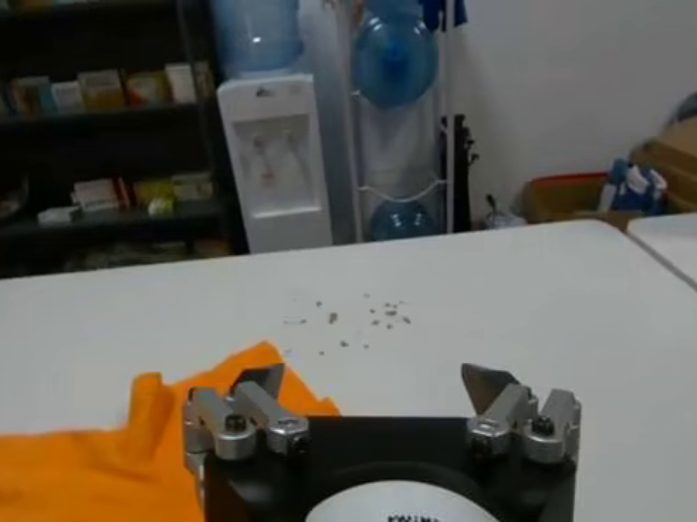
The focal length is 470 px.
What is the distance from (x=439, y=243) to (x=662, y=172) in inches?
63.37

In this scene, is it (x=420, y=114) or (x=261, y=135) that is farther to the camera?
(x=420, y=114)

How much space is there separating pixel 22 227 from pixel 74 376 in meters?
1.620

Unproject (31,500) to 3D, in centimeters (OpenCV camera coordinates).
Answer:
(-20.3, 15.3, 29.6)

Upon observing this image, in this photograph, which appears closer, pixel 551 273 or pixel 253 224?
pixel 551 273

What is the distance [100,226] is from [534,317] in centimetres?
166.7

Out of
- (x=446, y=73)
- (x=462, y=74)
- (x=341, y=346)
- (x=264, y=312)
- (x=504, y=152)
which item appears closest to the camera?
(x=341, y=346)

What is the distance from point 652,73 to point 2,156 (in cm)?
256.9

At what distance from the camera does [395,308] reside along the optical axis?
44.8 cm

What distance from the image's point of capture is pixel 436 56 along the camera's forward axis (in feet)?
4.526

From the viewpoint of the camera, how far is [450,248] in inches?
21.35

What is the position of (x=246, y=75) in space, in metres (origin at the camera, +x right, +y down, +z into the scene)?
(-0.327, -0.592, 1.486)

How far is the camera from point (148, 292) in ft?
1.708

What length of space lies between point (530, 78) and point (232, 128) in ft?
3.795

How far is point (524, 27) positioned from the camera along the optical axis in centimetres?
170.9

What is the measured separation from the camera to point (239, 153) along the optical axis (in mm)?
1504

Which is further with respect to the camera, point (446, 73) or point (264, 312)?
point (446, 73)

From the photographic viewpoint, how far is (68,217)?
5.631 feet

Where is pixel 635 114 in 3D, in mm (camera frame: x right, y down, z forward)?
(1164, -596, 1866)

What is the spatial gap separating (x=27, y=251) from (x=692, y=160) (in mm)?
2587

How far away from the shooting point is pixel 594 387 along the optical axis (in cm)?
33.4

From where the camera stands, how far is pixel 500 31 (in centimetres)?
171.4

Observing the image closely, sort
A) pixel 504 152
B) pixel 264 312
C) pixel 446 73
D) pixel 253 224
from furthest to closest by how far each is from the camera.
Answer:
1. pixel 504 152
2. pixel 253 224
3. pixel 446 73
4. pixel 264 312
